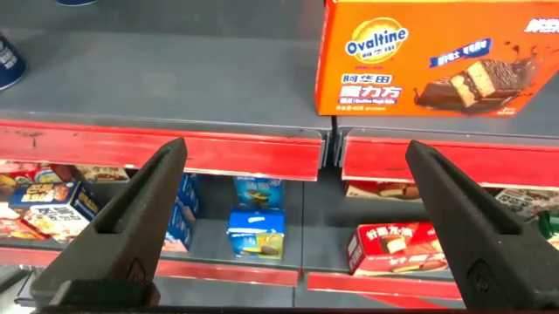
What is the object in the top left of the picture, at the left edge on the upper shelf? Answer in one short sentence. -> It is a dark blue cylindrical can or container, partly cut off by the edge of the photo.
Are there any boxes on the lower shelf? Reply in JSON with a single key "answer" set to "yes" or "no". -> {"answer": "yes"}
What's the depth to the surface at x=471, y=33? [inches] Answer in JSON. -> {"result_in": 7.4}
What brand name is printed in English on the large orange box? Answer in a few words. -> Ovaltine
